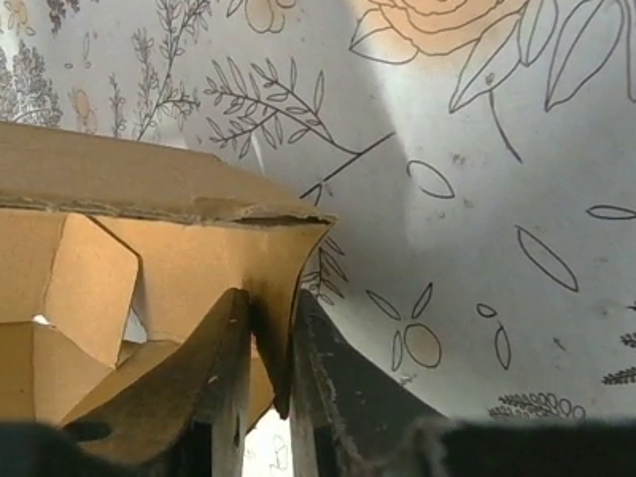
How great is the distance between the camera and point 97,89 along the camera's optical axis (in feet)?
0.706

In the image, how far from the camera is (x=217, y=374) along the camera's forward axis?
94mm

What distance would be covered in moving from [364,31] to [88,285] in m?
0.126

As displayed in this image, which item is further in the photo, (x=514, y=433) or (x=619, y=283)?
(x=619, y=283)

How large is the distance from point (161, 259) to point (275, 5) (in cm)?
7.8

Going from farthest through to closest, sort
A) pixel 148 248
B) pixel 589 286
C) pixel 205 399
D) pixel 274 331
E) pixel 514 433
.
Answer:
pixel 148 248
pixel 274 331
pixel 589 286
pixel 205 399
pixel 514 433

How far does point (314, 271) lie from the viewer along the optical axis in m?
0.155

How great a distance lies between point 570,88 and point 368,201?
0.047 meters

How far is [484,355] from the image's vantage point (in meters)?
0.125

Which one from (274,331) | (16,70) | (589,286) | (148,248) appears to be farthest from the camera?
(16,70)

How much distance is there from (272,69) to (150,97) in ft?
0.188

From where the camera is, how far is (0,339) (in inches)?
8.55

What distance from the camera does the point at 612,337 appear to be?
0.105m

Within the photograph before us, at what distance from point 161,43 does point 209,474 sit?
0.435 feet

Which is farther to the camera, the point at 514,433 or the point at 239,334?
the point at 239,334

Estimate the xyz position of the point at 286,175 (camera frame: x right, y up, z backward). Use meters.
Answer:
(-0.007, 0.014, -0.153)

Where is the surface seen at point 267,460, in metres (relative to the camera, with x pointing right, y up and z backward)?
(-0.014, -0.062, -0.194)

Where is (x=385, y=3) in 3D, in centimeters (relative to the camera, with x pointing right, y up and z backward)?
(1.2, 4.1, -12.0)

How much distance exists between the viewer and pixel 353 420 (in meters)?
0.078

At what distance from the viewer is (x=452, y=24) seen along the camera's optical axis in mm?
111

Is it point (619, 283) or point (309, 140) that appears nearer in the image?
point (619, 283)

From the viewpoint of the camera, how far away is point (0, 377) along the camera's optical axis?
213 mm
